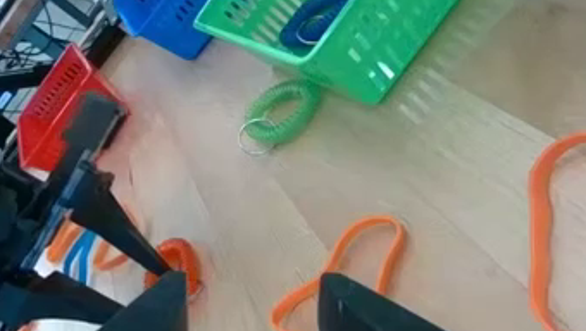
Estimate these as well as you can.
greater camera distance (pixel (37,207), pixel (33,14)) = Pixel (33,14)
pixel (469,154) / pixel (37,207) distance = 21.0 cm
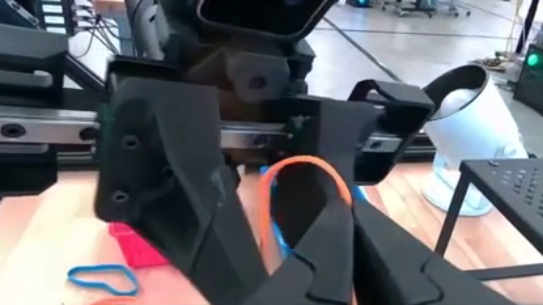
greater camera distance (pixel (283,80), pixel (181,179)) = Pixel (283,80)
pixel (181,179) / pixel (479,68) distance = 50.9 cm
